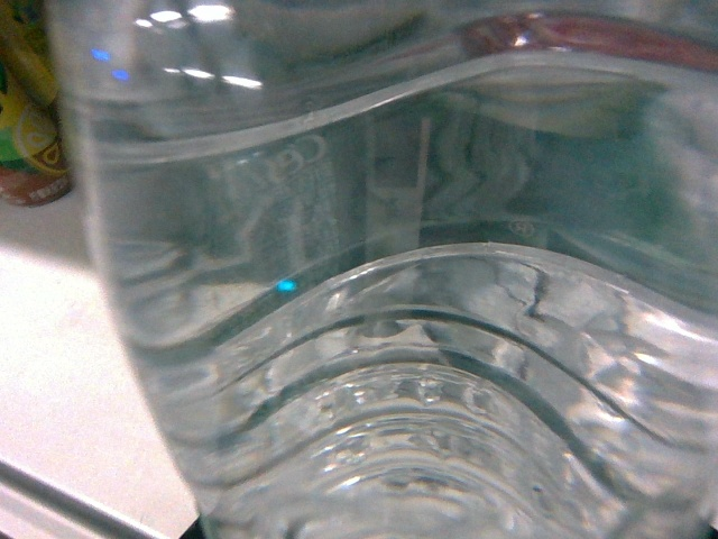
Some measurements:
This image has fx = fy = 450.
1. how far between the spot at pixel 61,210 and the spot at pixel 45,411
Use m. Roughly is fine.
0.17
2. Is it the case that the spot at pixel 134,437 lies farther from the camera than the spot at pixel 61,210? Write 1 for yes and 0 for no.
0
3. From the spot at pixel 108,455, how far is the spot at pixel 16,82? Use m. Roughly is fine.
0.24
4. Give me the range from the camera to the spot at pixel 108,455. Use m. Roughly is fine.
0.21
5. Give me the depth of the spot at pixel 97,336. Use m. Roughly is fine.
0.25
